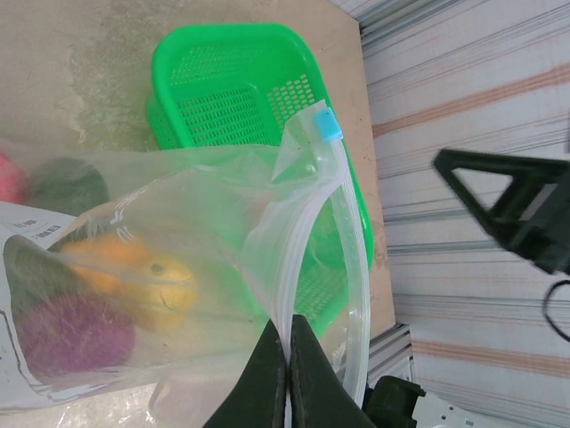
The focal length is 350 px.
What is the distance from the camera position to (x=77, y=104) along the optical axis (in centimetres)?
34.8

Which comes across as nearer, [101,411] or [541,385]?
[101,411]

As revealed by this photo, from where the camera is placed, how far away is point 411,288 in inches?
31.78

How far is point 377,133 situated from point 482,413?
25.76 inches

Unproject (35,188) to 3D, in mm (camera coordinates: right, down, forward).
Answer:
(-219, -21, 305)

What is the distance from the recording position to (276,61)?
49.2 cm

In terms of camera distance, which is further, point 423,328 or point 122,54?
point 423,328

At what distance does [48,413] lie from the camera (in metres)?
0.30

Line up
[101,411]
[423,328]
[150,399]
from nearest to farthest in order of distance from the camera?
[101,411] → [150,399] → [423,328]

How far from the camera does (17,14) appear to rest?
0.32m

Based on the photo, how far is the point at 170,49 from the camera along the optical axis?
32.8 centimetres

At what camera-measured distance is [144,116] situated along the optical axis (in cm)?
40.0

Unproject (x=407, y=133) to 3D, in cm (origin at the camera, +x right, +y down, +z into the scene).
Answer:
(29.4, -18.3, 80.7)

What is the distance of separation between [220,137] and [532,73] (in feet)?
1.98

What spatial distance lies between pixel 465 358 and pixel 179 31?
2.621ft

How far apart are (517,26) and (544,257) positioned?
64.9cm

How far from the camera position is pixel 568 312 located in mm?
618
